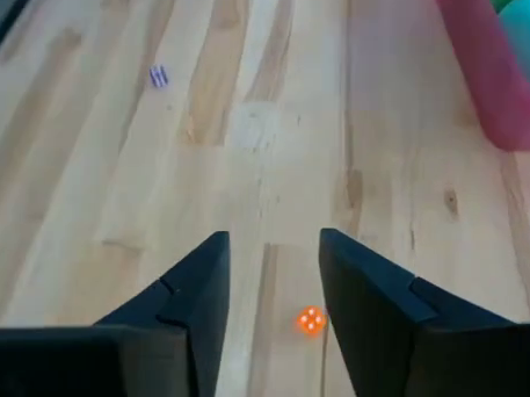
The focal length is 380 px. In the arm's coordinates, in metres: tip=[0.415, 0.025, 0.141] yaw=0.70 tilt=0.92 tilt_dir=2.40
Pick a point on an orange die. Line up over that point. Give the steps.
Orange die: at (311, 318)
Spot straight below the gripper: (302, 340)
Gap right in the picture ≈ 0.006 m
Gap up in the picture ≈ 0.012 m
Picture right, in the arm's axes = (cos(yaw), sin(yaw)) = (cos(0.70), sin(0.70)) = (0.765, 0.644)
Picture up, in the arm's axes = (-sin(yaw), cos(yaw)) = (-0.644, 0.765)
Move = gap right * picture right + gap up * picture up = 0.006 * (0.765, 0.644) + 0.012 * (-0.644, 0.765) = (-0.003, 0.013) m
New position = tip + move = (0.415, 0.025) + (-0.003, 0.013) = (0.412, 0.038) m
Length of the move = sqrt((-0.003)^2 + 0.013^2) = 0.013 m
Lined up already (within 0.02 m)? 0.013 < 0.02, so yes
